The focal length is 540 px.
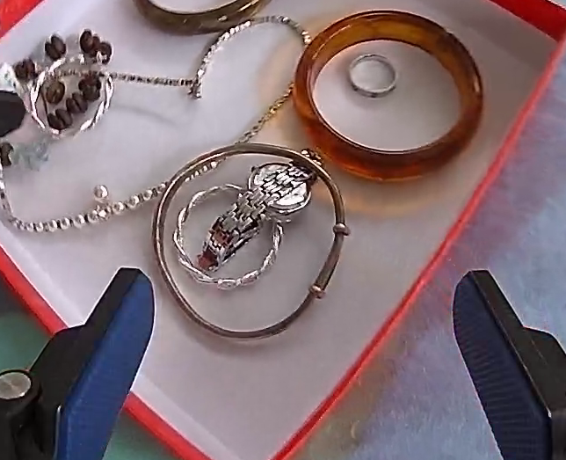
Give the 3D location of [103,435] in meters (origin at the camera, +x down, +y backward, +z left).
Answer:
(0.036, -0.085, 0.031)

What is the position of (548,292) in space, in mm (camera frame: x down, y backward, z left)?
(25, -172, -91)

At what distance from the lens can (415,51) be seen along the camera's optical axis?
0.217 m

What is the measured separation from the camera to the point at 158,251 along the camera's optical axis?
0.191 metres

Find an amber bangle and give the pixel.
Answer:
(388, 93)

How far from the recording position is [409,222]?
0.190m

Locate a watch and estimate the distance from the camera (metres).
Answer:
(248, 236), 0.191 metres

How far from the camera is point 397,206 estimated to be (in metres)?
0.192

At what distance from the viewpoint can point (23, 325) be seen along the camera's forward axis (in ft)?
0.581

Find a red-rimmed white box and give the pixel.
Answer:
(528, 94)

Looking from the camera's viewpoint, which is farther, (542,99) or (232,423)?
(542,99)

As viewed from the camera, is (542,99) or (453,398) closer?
(453,398)

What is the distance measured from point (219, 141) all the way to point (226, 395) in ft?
0.315

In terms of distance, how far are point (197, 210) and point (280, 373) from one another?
6.6cm

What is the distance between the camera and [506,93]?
193mm

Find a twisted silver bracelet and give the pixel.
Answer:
(67, 93)

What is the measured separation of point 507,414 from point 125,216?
155mm

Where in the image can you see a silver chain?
(221,43)

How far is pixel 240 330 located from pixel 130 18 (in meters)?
0.152

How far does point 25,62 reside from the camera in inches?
8.71

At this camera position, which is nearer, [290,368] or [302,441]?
[302,441]

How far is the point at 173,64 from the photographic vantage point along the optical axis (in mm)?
222
